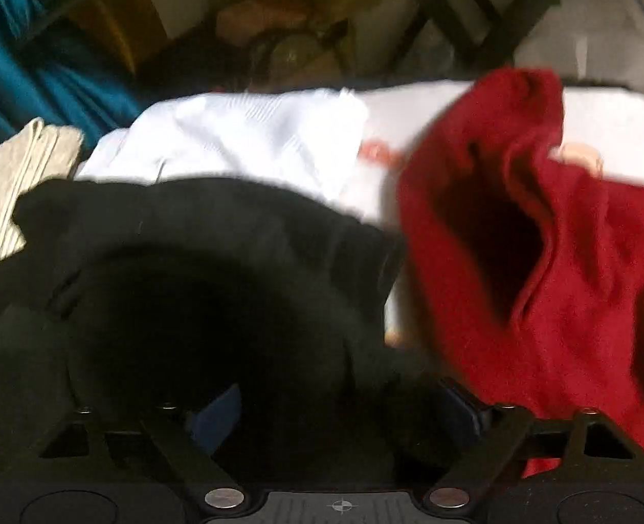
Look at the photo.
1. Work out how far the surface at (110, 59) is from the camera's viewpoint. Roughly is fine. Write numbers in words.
Forty-two centimetres.
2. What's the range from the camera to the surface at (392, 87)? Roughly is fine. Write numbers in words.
Twenty-eight centimetres.
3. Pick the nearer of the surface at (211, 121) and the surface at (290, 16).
The surface at (211, 121).
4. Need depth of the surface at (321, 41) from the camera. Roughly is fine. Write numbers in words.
Fifty-three centimetres.
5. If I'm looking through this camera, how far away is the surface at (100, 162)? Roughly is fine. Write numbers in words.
Thirty-four centimetres.
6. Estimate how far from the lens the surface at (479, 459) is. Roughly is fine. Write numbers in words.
Six centimetres.
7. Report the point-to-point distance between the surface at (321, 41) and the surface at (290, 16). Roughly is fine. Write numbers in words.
Eight centimetres.
